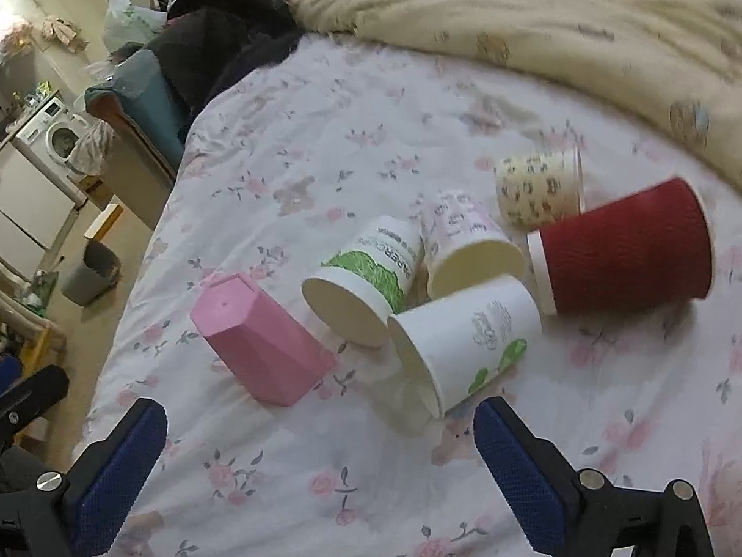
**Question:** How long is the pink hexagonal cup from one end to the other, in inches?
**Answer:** 4.2

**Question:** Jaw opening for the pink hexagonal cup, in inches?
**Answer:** 2.2

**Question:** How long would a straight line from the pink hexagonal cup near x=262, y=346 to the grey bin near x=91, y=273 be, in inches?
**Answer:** 56.4

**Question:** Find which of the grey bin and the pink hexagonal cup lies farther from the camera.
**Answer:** grey bin

